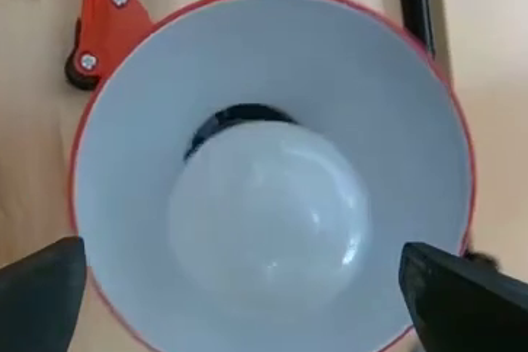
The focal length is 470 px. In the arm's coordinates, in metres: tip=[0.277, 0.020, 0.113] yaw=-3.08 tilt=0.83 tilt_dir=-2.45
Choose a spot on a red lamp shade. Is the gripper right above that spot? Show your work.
Red lamp shade: at (128, 149)
Where the gripper would land: (38, 245)
Offset right in the picture: about 0.001 m
Offset up in the picture: about 0.033 m
Picture right, in the arm's axes = (cos(yaw), sin(yaw)) = (cos(-3.08), sin(-3.08)) = (-0.998, -0.062)
Picture up, in the arm's axes = (-sin(yaw), cos(yaw)) = (0.062, -0.998)
Move = offset right * picture right + offset up * picture up = 0.001 * (-0.998, -0.062) + 0.033 * (0.062, -0.998) = (0.001, -0.033) m
Target = tip + move = (0.277, 0.020) + (0.001, -0.033) = (0.278, -0.013) m
Distance to move = sqrt(0.001^2 + (-0.033)^2) = 0.033 m
Lined up (within 0.02 m)? 0.033 >= 0.02, so no
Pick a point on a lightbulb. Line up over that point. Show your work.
Lightbulb: at (271, 214)
Where the gripper would land: (38, 245)
Offset right in the picture: about 0.033 m
Offset up in the picture: about 0.012 m
Picture right, in the arm's axes = (cos(yaw), sin(yaw)) = (cos(-3.08), sin(-3.08)) = (-0.998, -0.062)
Picture up, in the arm's axes = (-sin(yaw), cos(yaw)) = (0.062, -0.998)
Move = offset right * picture right + offset up * picture up = 0.033 * (-0.998, -0.062) + 0.012 * (0.062, -0.998) = (-0.032, -0.014) m
Target = tip + move = (0.277, 0.020) + (-0.032, -0.014) = (0.245, 0.006) m
Distance to move = sqrt((-0.032)^2 + (-0.014)^2) = 0.035 m
Already lined up (within 0.02 m)? 0.035 >= 0.02, so no
